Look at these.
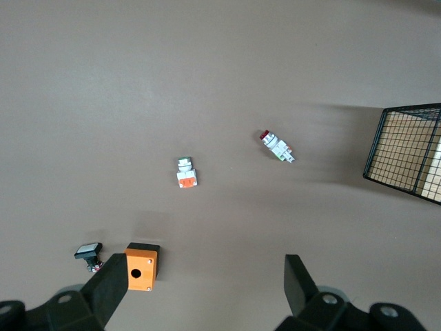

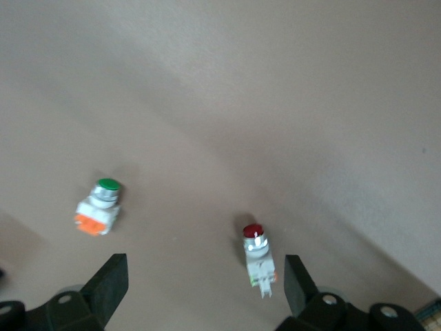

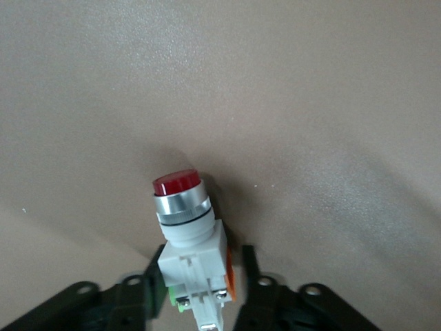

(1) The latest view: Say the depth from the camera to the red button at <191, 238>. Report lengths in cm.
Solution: 12.7 cm
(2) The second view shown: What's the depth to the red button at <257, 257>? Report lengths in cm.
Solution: 30.9 cm
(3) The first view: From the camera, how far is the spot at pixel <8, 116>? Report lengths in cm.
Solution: 56.2 cm
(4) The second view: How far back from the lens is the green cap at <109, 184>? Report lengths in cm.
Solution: 31.1 cm
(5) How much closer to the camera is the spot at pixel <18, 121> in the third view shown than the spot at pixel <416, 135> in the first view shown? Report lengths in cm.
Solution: 32.6 cm
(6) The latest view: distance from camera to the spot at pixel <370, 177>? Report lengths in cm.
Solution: 15.1 cm
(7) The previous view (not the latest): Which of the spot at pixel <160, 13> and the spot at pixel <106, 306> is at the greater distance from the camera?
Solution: the spot at pixel <160, 13>
